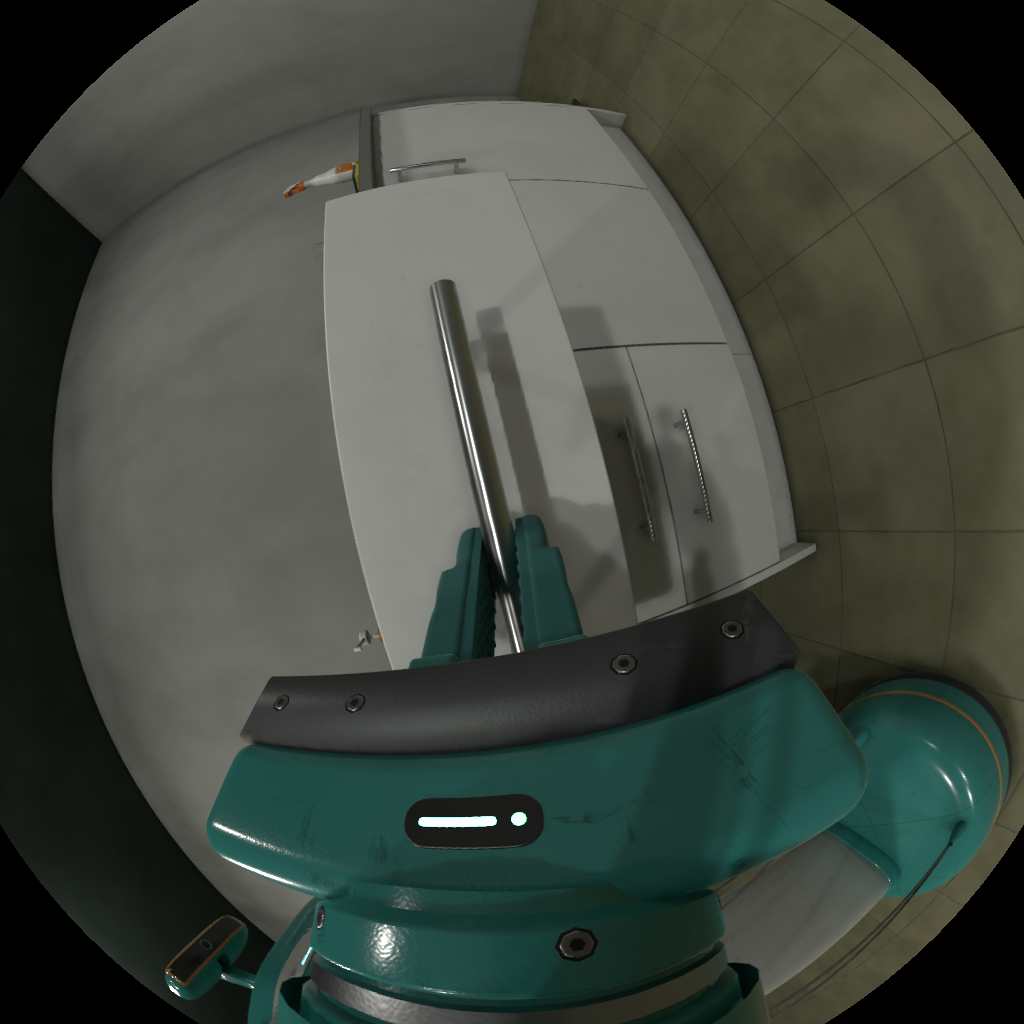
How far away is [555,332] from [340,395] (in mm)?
120

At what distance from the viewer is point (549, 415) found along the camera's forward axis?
0.179 m

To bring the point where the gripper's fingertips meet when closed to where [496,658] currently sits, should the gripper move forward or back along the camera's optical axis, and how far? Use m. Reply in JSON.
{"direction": "back", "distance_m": 0.089}

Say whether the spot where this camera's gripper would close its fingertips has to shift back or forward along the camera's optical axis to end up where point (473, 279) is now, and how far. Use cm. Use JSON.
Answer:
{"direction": "forward", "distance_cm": 2.4}

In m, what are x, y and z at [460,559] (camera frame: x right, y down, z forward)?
(-0.018, 0.017, 0.128)

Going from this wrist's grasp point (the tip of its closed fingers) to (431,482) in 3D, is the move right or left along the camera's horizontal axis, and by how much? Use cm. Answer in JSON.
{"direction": "left", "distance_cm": 3.6}

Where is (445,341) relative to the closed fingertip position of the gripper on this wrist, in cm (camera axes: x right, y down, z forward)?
(-2.3, -8.0, -2.2)

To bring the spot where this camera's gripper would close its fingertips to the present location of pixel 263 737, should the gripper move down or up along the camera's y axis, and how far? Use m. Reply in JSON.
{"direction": "down", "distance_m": 0.033}

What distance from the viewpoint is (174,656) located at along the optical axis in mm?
883

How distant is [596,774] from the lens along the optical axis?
0.124ft

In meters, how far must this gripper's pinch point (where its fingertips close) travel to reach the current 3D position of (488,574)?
0.023

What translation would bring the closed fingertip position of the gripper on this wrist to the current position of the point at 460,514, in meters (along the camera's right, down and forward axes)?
(-0.022, -0.011, 0.020)

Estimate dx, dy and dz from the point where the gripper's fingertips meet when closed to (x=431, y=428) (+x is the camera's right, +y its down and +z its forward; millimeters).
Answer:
(-37, -53, 19)

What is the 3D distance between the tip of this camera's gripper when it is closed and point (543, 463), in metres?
0.048

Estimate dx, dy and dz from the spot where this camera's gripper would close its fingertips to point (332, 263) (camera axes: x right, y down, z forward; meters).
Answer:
(-0.107, -0.164, 0.013)

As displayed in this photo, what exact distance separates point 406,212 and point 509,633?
9.98 inches

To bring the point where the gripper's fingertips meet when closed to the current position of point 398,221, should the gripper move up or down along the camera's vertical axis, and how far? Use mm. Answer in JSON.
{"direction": "up", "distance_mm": 198}

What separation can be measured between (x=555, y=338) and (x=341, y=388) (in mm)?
117

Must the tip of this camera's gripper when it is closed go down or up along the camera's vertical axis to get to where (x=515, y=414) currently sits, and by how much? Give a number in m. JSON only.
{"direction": "up", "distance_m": 0.061}

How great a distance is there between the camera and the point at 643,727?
43 millimetres
